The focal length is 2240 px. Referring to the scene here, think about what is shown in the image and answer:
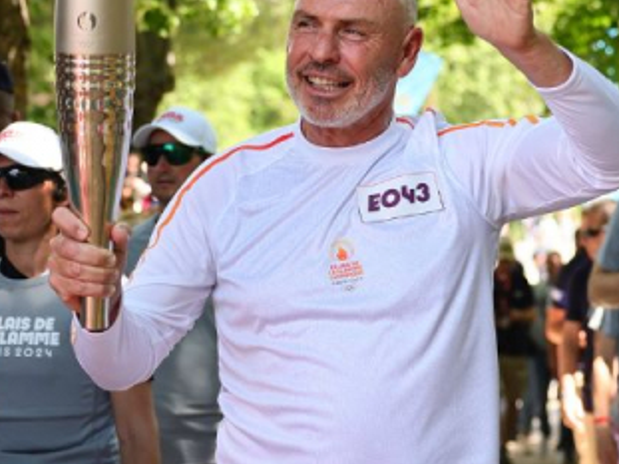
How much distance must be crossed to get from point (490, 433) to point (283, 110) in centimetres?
5956

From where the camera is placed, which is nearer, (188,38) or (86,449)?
(86,449)

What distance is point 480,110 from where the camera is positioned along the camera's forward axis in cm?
7457

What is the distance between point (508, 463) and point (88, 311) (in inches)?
728

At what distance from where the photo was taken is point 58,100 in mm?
3502

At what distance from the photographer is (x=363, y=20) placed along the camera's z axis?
4886mm

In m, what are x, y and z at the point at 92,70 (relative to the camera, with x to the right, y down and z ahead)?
(-0.34, -0.25, 3.47)

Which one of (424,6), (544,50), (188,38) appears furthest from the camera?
(188,38)

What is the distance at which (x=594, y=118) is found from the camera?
444cm

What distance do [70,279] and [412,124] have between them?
50.4 inches

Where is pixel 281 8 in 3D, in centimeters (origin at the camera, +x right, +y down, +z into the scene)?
(-52, -414, 4162)

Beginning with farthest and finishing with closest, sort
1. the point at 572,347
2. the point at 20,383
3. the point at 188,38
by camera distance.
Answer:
the point at 188,38 > the point at 572,347 > the point at 20,383

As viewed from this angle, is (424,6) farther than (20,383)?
Yes

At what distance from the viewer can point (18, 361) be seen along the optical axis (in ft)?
23.8

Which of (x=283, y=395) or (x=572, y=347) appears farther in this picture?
(x=572, y=347)

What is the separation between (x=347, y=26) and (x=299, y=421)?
86cm

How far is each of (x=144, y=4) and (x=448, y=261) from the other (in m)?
13.9

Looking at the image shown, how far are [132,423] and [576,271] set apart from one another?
1016 centimetres

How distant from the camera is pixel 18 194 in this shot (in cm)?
743

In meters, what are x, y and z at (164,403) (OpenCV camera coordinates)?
(-0.59, 0.70, 9.15)

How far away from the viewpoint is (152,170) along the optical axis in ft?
31.9

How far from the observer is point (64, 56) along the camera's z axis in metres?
3.46

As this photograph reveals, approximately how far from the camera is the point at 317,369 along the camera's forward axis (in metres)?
4.75
